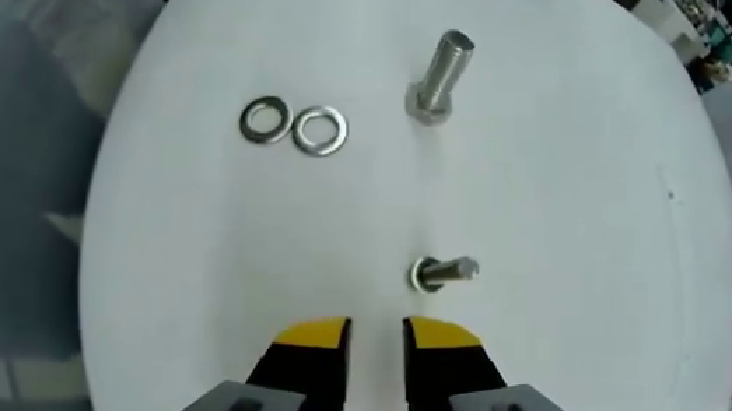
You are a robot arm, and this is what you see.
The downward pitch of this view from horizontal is 73°.
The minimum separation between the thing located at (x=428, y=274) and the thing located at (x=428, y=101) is 0.086m.
